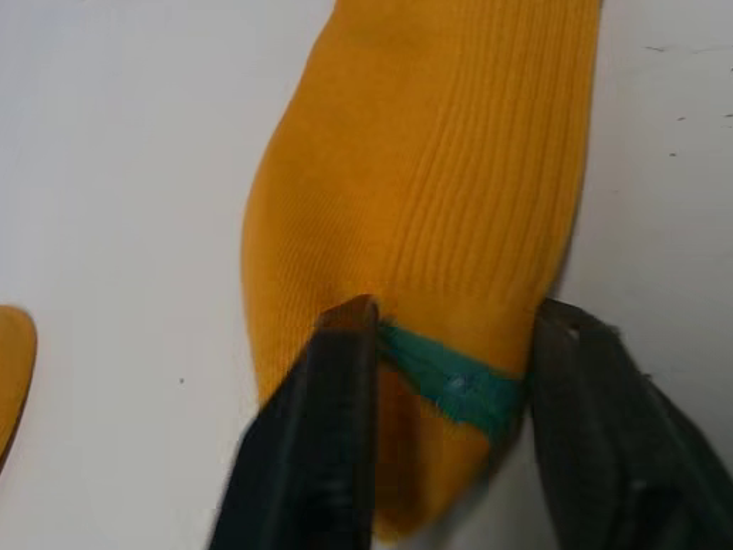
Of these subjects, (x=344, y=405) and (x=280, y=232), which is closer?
(x=344, y=405)

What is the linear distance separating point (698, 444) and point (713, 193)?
4.7 centimetres

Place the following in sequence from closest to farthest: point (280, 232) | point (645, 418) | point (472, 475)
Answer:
1. point (645, 418)
2. point (472, 475)
3. point (280, 232)

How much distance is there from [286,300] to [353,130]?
0.140 feet

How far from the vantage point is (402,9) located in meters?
0.13

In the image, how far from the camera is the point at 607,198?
97 millimetres

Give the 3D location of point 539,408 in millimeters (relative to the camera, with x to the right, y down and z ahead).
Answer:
(26, 20, 84)

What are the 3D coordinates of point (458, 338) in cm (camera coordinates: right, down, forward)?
(1.5, 1.0, 9.1)

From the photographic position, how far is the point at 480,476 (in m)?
0.09

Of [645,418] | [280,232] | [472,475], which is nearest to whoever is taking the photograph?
[645,418]

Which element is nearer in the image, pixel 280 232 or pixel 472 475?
pixel 472 475

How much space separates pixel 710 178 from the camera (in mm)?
90

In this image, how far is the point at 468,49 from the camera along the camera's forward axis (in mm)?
114

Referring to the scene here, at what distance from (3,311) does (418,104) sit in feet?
0.55

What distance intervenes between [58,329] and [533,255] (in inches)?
6.49

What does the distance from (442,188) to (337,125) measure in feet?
0.13

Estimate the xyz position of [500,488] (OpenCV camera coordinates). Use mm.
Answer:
(21, 33, 87)

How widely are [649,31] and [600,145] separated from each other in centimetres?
2.7

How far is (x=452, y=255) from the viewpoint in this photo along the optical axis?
0.10 meters

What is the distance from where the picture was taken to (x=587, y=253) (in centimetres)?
9.4

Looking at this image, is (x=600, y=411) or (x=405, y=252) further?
(x=405, y=252)

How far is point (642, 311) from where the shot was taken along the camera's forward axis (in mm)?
87

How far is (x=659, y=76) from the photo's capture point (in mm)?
101
